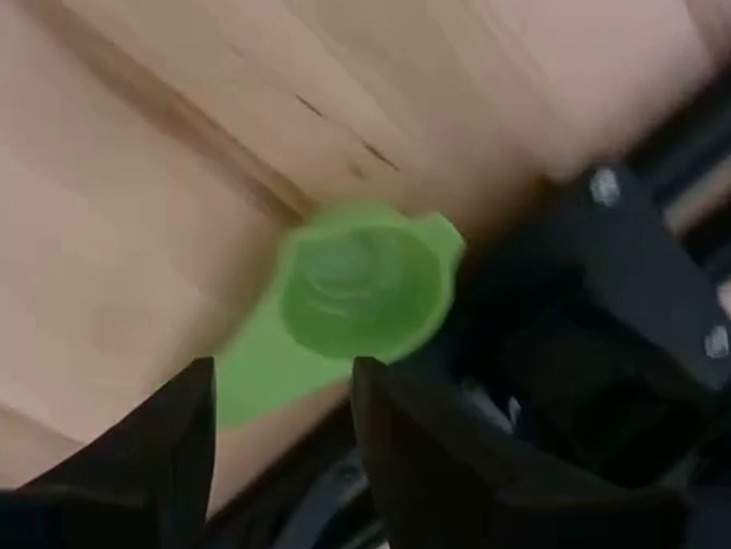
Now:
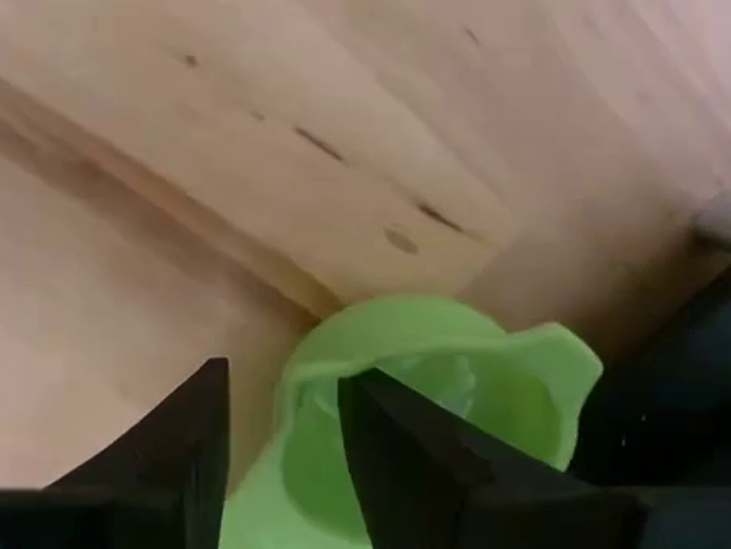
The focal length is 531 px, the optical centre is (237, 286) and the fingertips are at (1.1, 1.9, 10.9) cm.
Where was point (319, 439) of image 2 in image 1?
[300, 292]
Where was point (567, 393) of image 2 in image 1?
[442, 253]
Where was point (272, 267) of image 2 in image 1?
[276, 182]
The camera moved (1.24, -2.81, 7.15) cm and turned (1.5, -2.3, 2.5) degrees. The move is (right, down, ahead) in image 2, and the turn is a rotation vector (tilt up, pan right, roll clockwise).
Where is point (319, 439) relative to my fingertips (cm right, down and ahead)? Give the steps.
Match in image 1: (300, 292)
Lens distortion: small
Without the rotation = (300, 292) rotated by (-1.5, 2.3, -2.5) degrees = (322, 303)
Parallax in y = 303 - 439 = -136 px
Pixels from centre = 303 - 286 = 17 px
Depth = (focal length × move down - pixels from centre × move ahead) / parallax = (531 × (-2.81) - 17 × 7.15) / (-136) = (-1492.11 - 121.55) / (-136) = -1613.66 / (-136) = 11.9 cm
Right of the camera = (x - centre x) × depth / focal length = (319 - 237) × 11.9 / 531 = 1.8 cm
Down from the camera = (y - centre y) × depth / focal length = (439 - 286) × 11.9 / 531 = 3.4 cm
From the fingertips = (right, down, depth) - fingertips = (1.8, 3.4, 11.9) - (1.1, 1.9, 10.9) = (0.7, 1.5, 1.0) cm
Would closing now pinch that exact spot? maybe
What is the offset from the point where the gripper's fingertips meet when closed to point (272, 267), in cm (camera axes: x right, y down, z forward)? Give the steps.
Match in image 1: (276, 182)
Lens distortion: small
Without the rotation = (276, 182) rotated by (-1.5, 2.3, -2.5) degrees = (293, 194)
Parallax in y = 194 - 267 = -73 px
Pixels from centre = 194 - 286 = -92 px
Depth = (focal length × move down - pixels from centre × move ahead) / parallax = (531 × (-2.81) - (-92) × 7.15) / (-73) = (-1492.11 - (-657.8)) / (-73) = -834.31 / (-73) = 11.4 cm
Right of the camera = (x - centre x) × depth / focal length = (272 - 237) × 11.4 / 531 = 0.8 cm
Down from the camera = (y - centre y) × depth / focal length = (267 - 286) × 11.4 / 531 = -0.4 cm
From the fingertips = (right, down, depth) - fingertips = (0.8, -0.4, 11.4) - (1.1, 1.9, 10.9) = (-0.3, -2.3, 0.5) cm
Would closing now pinch that exact spot? no
